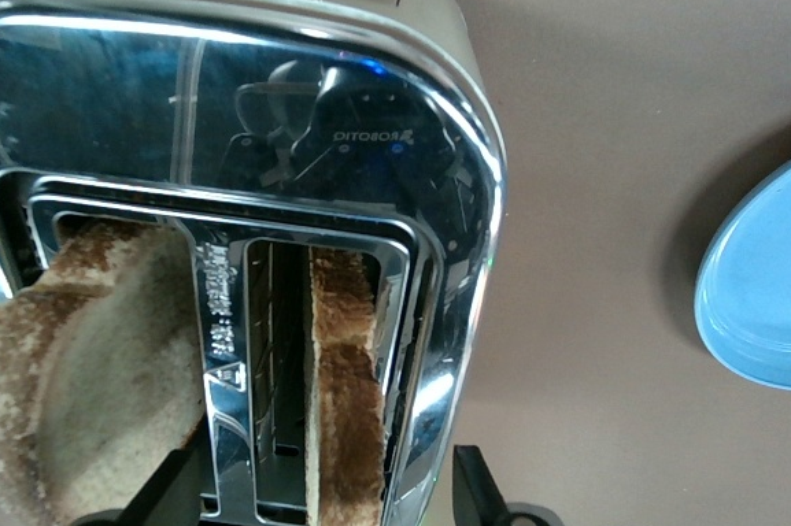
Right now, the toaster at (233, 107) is 109 millimeters from the gripper tips.
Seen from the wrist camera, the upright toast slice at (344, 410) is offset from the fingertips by 6 millimeters right.
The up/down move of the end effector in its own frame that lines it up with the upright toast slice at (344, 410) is 29 millimeters up.
